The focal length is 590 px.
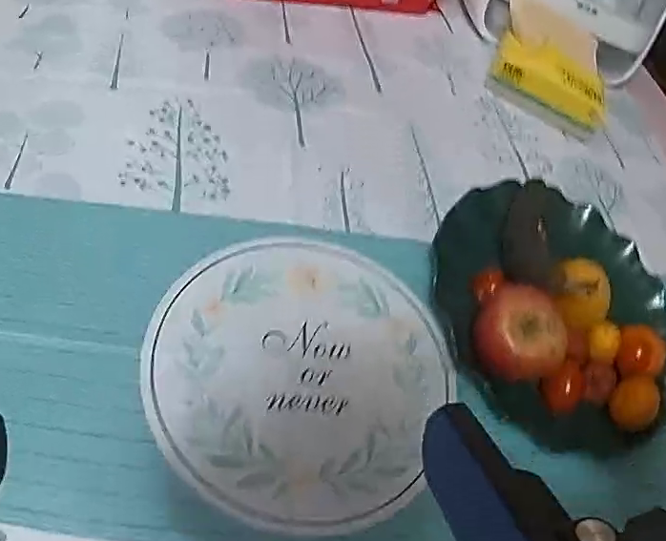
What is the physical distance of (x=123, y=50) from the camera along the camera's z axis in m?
0.500

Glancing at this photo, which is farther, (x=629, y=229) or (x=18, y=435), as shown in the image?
(x=629, y=229)

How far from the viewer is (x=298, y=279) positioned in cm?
40.4

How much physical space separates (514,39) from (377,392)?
0.442m

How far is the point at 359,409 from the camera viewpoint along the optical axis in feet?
1.181

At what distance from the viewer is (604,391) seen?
39.1 centimetres

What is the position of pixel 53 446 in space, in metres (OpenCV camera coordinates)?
(-0.152, 0.100, 0.290)

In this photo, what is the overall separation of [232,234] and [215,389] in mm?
120

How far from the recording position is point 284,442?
1.097 ft

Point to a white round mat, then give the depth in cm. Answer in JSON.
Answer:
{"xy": [295, 381], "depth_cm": 36.0}

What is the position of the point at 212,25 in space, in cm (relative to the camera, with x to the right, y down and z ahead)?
(-11.7, -25.3, 55.8)

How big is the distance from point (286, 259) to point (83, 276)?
140 millimetres

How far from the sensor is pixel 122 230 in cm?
38.6

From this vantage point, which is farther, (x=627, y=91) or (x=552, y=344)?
(x=627, y=91)

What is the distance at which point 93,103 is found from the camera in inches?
17.70

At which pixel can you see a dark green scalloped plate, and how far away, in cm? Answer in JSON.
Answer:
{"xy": [457, 244], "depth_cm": 43.9}

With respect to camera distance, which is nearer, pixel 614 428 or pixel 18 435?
pixel 18 435

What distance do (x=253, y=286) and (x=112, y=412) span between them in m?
0.128

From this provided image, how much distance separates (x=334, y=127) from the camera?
508 millimetres

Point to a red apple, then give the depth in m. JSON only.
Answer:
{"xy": [518, 330], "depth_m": 0.360}
